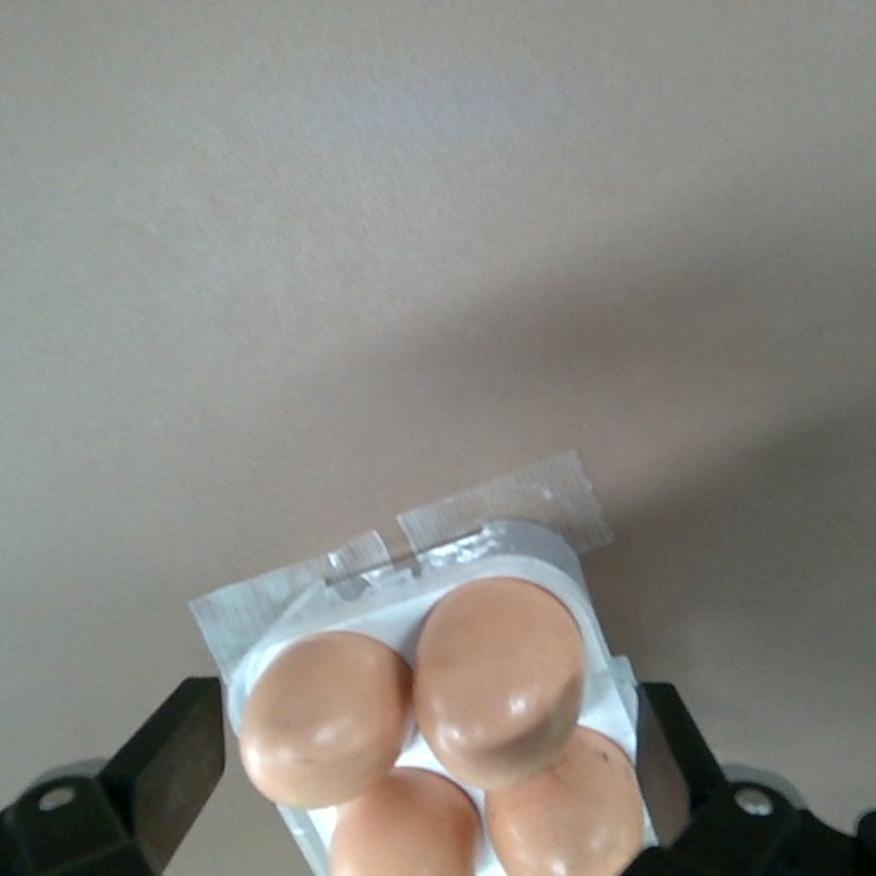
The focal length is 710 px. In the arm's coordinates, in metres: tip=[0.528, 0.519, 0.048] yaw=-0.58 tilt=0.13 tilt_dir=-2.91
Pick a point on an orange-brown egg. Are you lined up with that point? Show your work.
Orange-brown egg: pixel (573, 822)
Where the gripper would land: (435, 697)
Offset right in the picture ≈ 0.032 m
Offset up in the picture ≈ -0.027 m
Picture right, in the arm's axes = (cos(yaw), sin(yaw)) = (cos(-0.58), sin(-0.58)) = (0.836, -0.548)
Picture up, in the arm's axes = (-sin(yaw), cos(yaw)) = (0.548, 0.836)
Move = offset right × picture right + offset up × picture up = 0.032 × (0.836, -0.548) + (-0.027) × (0.548, 0.836) = (0.012, -0.040) m
Target = tip + move = (0.528, 0.519) + (0.012, -0.040) = (0.540, 0.479) m
Distance to move = √(0.012² + (-0.040)²) = 0.042 m
Lined up (within 0.02 m)? 0.042 ≥ 0.02, so no
